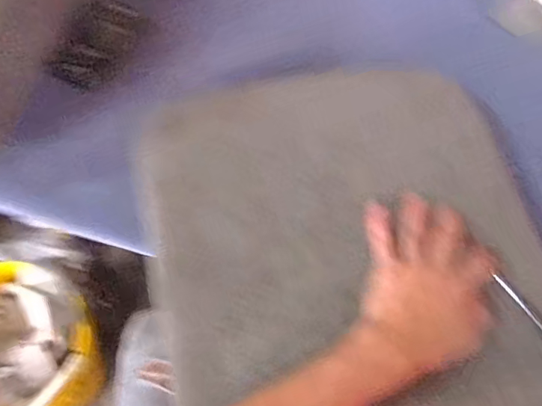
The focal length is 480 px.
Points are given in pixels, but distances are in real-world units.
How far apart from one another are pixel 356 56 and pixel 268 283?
2.092 ft

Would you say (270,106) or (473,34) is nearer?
(270,106)

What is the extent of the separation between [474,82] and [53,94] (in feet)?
2.25

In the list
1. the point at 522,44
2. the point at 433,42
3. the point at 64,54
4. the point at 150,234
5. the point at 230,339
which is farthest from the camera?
the point at 433,42

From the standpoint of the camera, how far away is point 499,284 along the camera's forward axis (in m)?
0.54

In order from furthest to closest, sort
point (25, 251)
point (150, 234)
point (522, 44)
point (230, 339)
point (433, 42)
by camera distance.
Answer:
1. point (25, 251)
2. point (433, 42)
3. point (522, 44)
4. point (150, 234)
5. point (230, 339)

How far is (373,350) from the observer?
1.501ft

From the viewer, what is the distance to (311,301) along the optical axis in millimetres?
497

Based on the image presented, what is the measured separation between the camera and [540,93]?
2.573 ft

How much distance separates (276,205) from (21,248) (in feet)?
3.25

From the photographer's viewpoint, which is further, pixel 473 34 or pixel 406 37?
pixel 406 37

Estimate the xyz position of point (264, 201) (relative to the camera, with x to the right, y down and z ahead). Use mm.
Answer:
(-9, -1, 542)

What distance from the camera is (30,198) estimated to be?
552 millimetres

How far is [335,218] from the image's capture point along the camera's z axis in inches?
21.05

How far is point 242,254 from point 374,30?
2.047 ft

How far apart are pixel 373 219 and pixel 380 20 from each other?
545 millimetres

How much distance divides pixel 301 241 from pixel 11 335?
744 millimetres

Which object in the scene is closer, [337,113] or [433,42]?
[337,113]

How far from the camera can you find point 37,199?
55.2 centimetres

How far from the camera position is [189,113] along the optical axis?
0.58 metres

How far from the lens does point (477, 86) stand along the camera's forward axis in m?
0.86

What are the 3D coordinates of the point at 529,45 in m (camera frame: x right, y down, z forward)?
(0.383, -0.235, 0.777)

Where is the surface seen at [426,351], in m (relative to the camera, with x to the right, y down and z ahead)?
(0.142, 0.139, 0.463)
